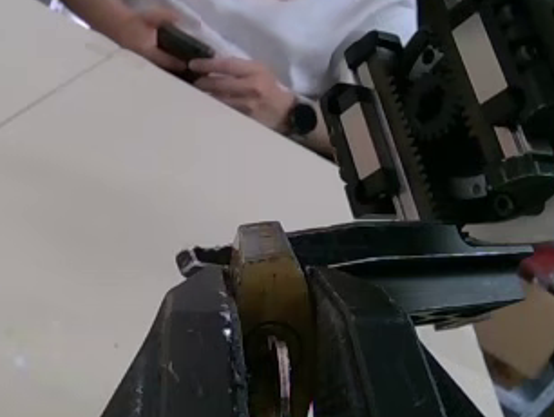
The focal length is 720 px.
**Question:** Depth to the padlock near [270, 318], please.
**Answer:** 92 mm.

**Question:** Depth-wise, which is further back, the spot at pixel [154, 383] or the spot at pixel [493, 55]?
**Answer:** The spot at pixel [493, 55].

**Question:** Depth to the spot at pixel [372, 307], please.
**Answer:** 85 mm.

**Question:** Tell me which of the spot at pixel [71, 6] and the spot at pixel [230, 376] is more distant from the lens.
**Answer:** The spot at pixel [71, 6].

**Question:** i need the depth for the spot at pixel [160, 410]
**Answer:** 65 mm.

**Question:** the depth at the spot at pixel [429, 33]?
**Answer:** 162 mm.

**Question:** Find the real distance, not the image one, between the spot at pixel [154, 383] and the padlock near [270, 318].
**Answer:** 26 mm.

